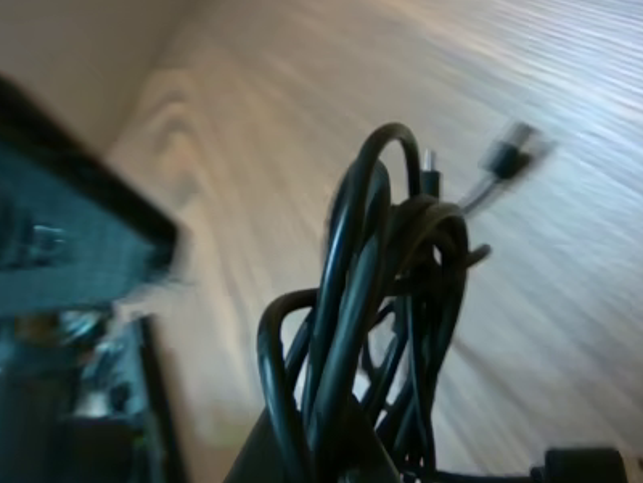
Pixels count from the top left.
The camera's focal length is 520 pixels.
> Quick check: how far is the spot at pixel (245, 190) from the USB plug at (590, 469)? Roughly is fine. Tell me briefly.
Estimated: 13 inches.
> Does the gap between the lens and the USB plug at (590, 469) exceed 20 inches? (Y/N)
N.
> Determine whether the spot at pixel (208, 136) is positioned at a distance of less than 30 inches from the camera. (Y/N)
Y.
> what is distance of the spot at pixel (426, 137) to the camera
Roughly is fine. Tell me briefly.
Its depth is about 12 inches.
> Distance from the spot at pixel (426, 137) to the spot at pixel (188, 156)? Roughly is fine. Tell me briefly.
~13 inches
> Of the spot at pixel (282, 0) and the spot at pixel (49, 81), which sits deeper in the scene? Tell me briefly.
The more distant is the spot at pixel (49, 81).
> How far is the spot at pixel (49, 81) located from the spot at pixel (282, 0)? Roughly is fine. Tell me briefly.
Approximately 16 inches.
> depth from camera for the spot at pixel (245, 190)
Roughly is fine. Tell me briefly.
Depth: 18 inches.
